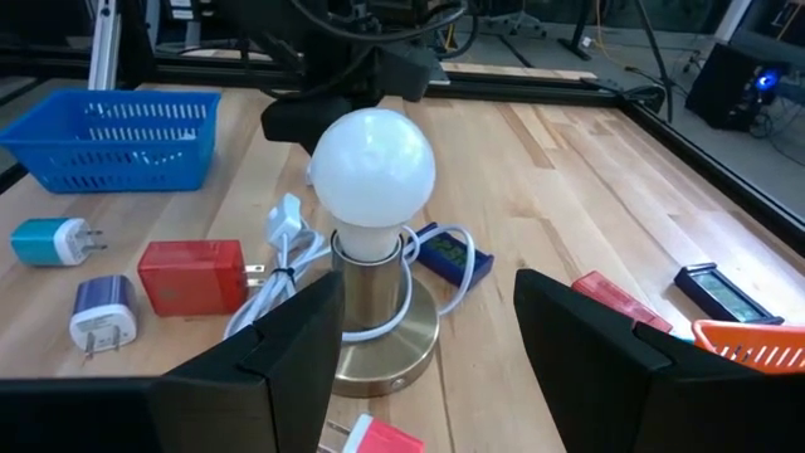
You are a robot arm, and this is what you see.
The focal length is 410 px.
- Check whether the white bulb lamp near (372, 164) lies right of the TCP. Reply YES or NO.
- NO
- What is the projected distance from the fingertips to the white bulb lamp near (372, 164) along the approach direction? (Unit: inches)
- Still 3.3 inches.
